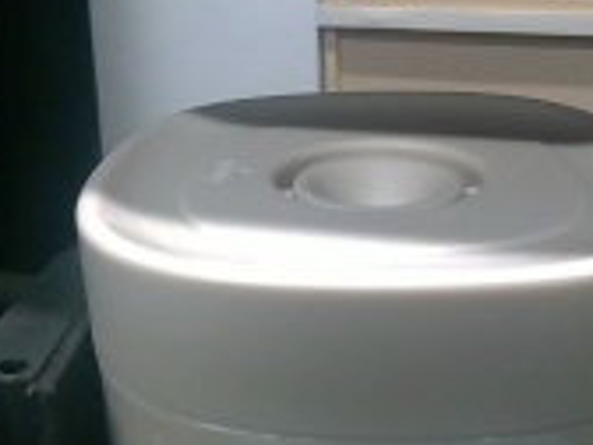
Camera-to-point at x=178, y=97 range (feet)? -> About 5.5 ft.
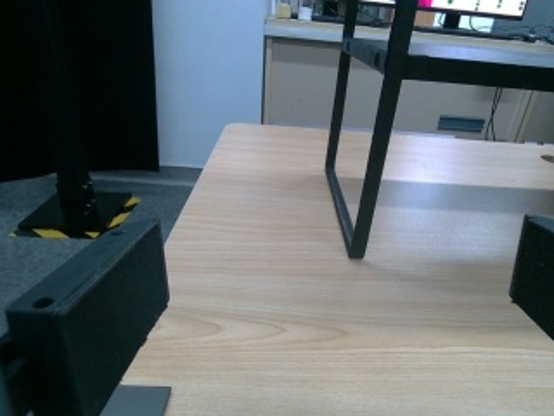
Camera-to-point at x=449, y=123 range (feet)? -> About 5.5 ft.
